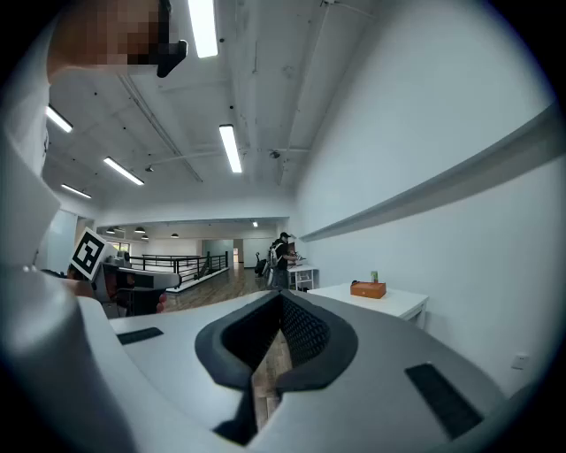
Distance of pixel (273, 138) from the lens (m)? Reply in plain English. The range from the camera to pixel (273, 138) is 2.32 m.
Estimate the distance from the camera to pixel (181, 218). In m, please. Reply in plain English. Pixel (181, 218) has a depth from the camera of 3.27 m.
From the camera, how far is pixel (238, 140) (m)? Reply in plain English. The estimated depth of pixel (238, 140) from the camera is 2.29 m.
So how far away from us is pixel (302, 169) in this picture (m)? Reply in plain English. The distance between the lens and pixel (302, 169) is 2.95 m.
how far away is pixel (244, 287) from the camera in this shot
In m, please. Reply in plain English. The picture puts pixel (244, 287) at a depth of 3.92 m.
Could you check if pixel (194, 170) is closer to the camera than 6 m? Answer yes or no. yes
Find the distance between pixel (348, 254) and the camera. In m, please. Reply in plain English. Pixel (348, 254) lies at roughly 1.67 m from the camera.
